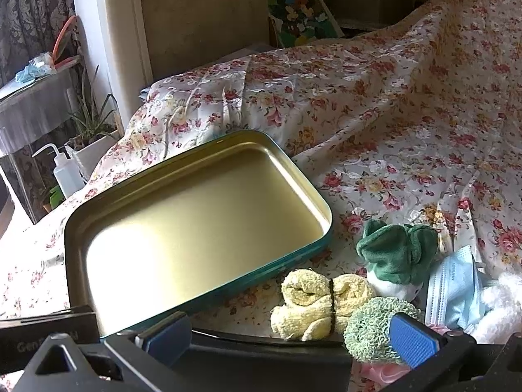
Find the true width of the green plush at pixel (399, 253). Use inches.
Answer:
2 inches
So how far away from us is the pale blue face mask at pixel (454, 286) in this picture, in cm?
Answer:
25 centimetres
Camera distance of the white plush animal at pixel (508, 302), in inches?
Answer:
9 inches
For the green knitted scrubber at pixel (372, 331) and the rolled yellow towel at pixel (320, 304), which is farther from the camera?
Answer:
the rolled yellow towel
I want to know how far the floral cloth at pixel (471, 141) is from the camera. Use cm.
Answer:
47 centimetres
